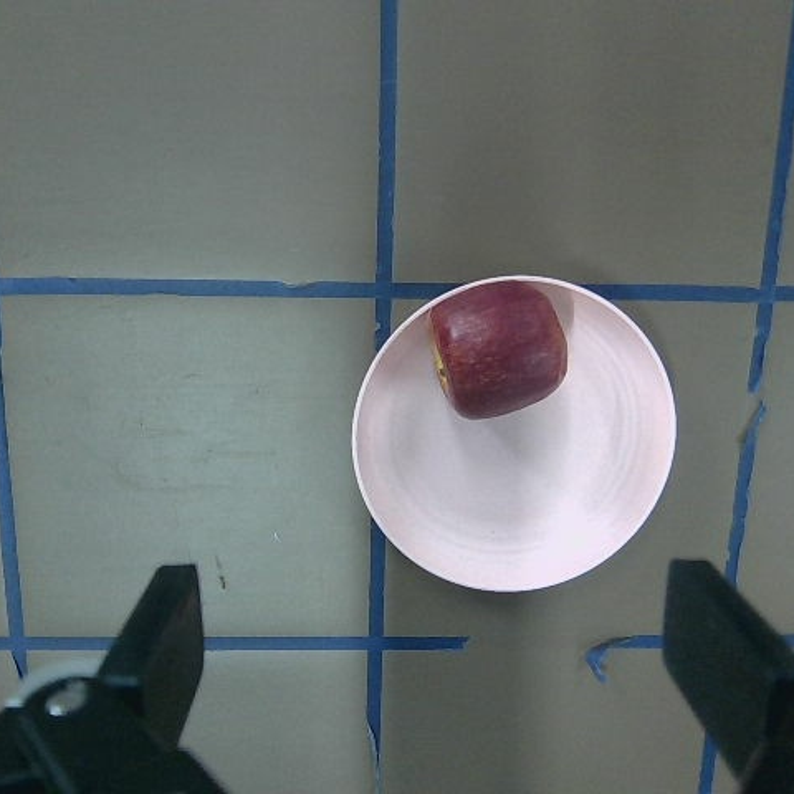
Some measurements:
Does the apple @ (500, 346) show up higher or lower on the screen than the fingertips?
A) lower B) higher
B
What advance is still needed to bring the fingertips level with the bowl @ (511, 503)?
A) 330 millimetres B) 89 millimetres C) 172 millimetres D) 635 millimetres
A
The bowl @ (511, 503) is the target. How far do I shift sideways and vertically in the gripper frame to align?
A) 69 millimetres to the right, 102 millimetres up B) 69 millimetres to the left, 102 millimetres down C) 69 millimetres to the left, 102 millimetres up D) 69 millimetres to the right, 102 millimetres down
D
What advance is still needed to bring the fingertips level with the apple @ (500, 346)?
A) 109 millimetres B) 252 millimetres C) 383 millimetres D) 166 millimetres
B
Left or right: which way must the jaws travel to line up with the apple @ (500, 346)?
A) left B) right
B
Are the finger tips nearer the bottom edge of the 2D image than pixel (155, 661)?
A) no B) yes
A
